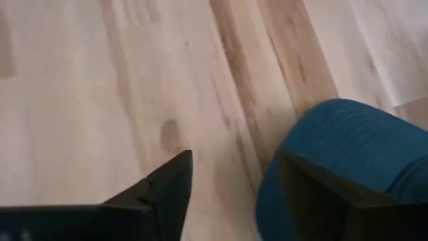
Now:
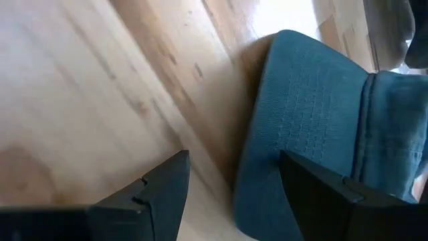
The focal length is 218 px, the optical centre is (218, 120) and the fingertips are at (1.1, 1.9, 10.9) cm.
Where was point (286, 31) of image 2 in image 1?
[342, 100]
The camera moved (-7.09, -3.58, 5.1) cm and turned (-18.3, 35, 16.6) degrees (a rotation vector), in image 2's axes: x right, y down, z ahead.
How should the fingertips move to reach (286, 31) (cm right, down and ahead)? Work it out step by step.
In image 1: (342, 100)
Lens distortion: small
Without the rotation = (342, 100) rotated by (18.3, -35, -16.6) degrees = (182, 16)
Shift in x = 182 - 286 = -104 px
Pixels from centre = 182 - 218 = -36 px
Depth = (focal length × move right - pixels from centre × move ahead) / shift = (218 × (-7.09) - (-36) × 5.1) / (-104) = (-1545.62 - (-183.6)) / (-104) = -1362.02 / (-104) = 13.1 cm
Right of the camera = (x - centre x) × depth / focal length = (286 - 218) × 13.1 / 218 = 4.1 cm
Down from the camera = (y - centre y) × depth / focal length = (31 - 120) × 13.1 / 218 = -5.3 cm
From the fingertips = (right, down, depth) - fingertips = (4.1, -5.3, 13.1) - (1.1, 1.9, 10.9) = (3.0, -7.2, 2.2) cm
Would the fingertips close on that exact spot? no
